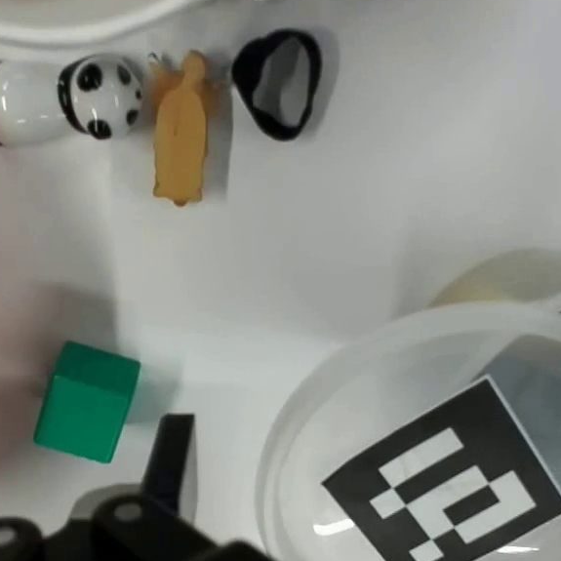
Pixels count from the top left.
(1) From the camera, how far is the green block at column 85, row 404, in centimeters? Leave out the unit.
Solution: 24.9
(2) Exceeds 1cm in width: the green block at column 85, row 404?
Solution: yep
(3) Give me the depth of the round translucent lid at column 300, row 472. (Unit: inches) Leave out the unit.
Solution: 8.6
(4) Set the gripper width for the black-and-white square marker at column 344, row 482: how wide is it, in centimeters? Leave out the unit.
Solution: 5.8
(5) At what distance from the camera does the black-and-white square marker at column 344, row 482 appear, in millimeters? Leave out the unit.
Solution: 219
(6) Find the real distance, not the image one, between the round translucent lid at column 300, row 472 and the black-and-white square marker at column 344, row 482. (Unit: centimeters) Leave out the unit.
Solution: 1.4
